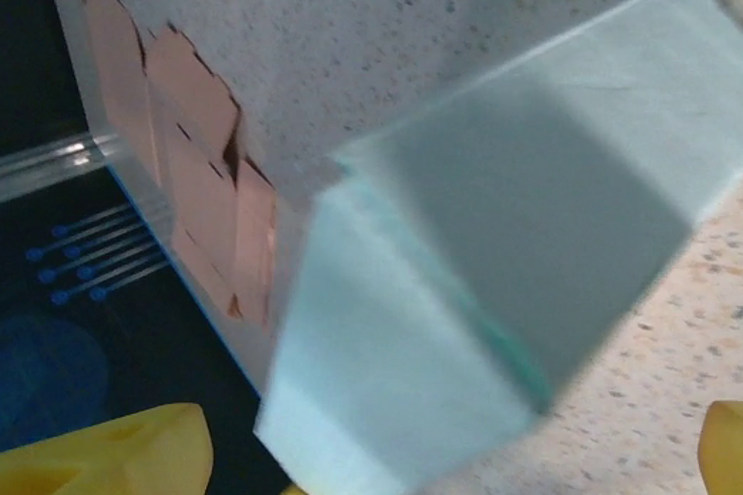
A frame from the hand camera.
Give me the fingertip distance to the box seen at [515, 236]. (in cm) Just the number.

4.1

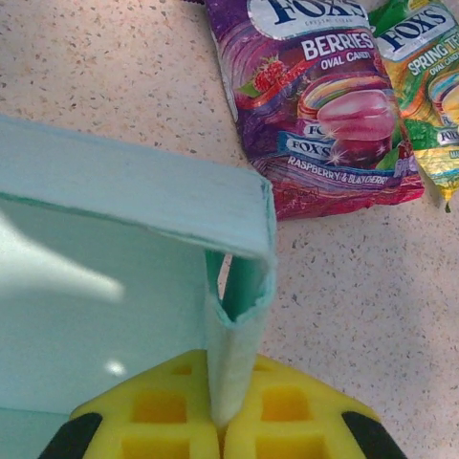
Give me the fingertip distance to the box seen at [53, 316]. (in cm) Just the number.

6.0

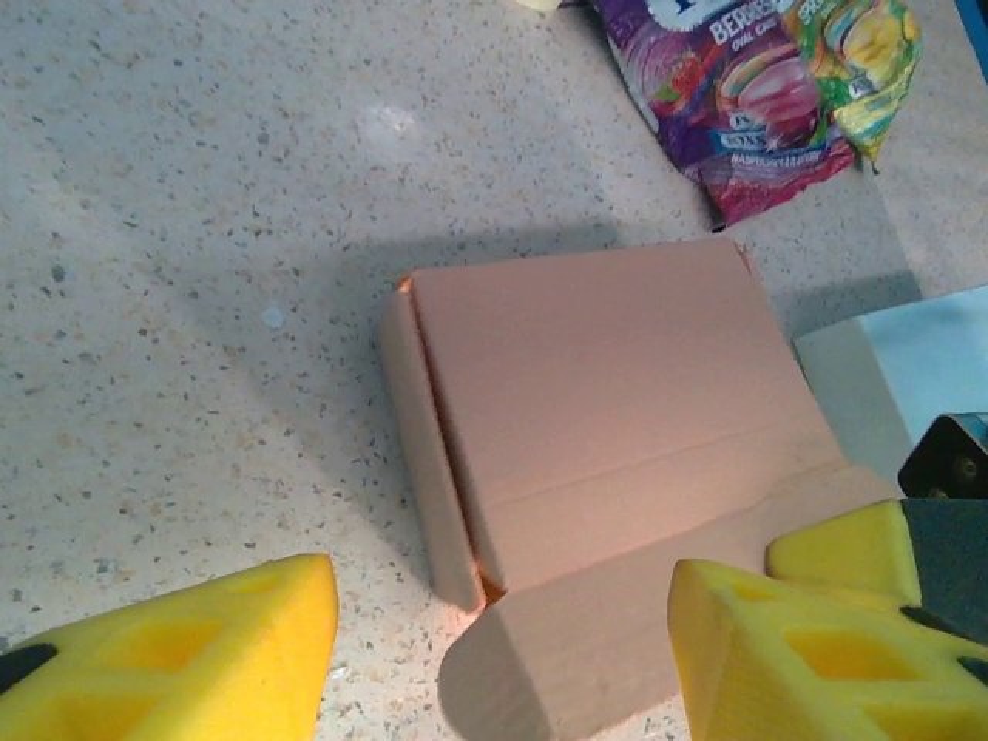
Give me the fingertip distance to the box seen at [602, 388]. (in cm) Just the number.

11.1

